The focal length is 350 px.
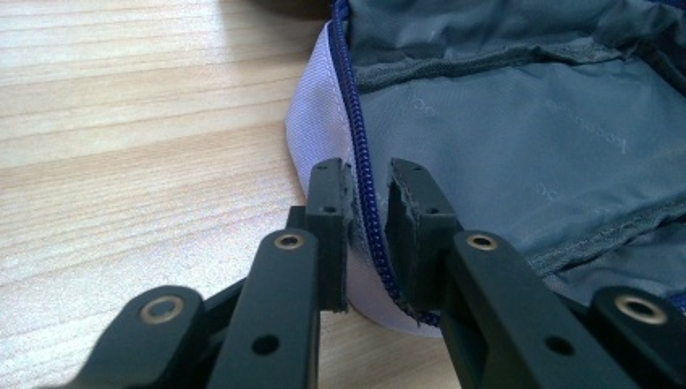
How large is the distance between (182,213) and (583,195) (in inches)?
6.04

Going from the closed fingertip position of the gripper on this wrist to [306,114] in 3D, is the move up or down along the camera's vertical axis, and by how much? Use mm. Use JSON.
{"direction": "up", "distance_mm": 20}

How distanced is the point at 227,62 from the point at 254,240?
0.076 metres

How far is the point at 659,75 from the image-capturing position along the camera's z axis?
0.184m

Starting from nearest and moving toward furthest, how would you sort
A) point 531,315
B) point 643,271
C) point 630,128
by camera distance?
point 531,315, point 643,271, point 630,128

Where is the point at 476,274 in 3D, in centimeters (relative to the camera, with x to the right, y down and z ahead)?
(2.3, 1.4, 6.1)

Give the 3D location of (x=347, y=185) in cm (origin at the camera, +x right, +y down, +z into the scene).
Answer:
(0.1, -0.2, 8.9)

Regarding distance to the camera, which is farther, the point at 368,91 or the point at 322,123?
the point at 368,91

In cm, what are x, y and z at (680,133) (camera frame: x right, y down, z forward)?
(16.3, -2.9, 16.9)

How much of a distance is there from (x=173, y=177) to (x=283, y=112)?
4.7cm

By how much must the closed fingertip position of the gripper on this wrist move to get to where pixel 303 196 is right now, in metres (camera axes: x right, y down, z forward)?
(-0.019, 0.005, 0.018)

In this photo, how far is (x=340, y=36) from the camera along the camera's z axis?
10.0cm

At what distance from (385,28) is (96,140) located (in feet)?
0.379

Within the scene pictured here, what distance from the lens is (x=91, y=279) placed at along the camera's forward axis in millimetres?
100

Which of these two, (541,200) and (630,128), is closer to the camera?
(541,200)

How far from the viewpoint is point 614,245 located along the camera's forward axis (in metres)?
0.128

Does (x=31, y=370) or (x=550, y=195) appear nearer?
(x=31, y=370)

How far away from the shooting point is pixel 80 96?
4.78 inches

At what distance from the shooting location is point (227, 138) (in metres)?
0.128

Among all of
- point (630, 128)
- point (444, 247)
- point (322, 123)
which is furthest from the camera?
point (630, 128)

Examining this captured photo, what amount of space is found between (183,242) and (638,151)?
19.7 cm

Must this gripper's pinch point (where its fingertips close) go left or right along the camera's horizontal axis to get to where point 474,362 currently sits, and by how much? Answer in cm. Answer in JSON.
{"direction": "right", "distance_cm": 1.9}

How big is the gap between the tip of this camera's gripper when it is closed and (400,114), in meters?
0.044

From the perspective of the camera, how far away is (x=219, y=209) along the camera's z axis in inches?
4.58

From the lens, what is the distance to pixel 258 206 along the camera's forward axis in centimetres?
12.0

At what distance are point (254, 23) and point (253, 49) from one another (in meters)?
0.015

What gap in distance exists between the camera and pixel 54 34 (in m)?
0.129
